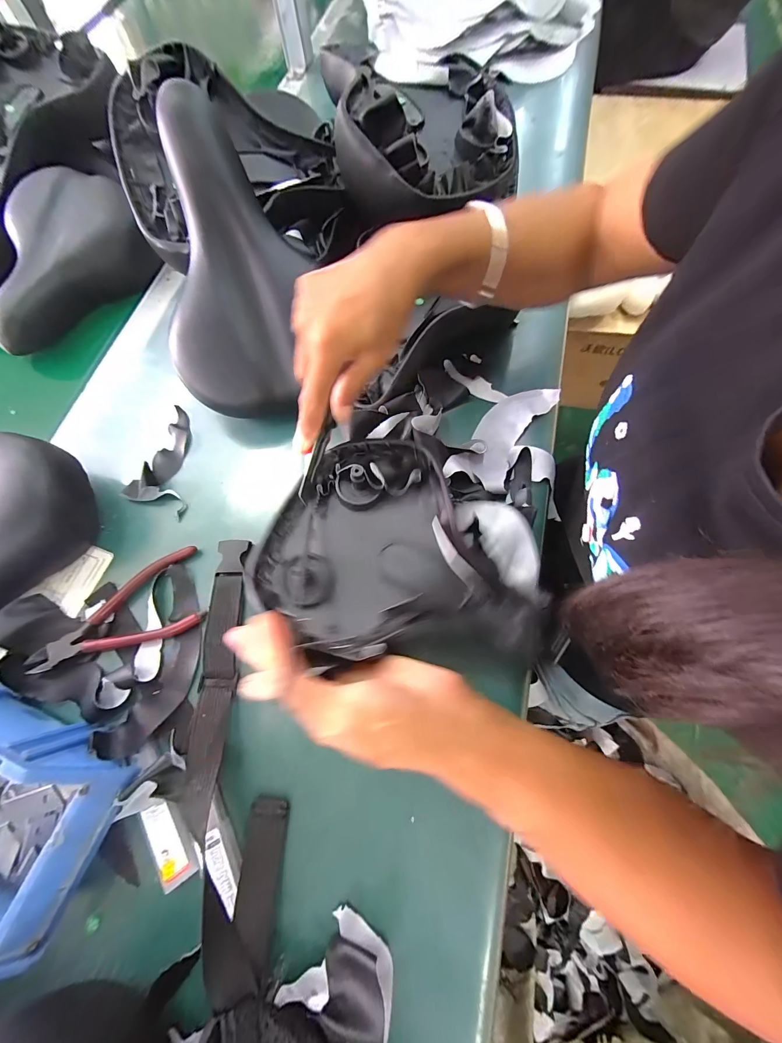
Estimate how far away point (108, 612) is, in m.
0.300
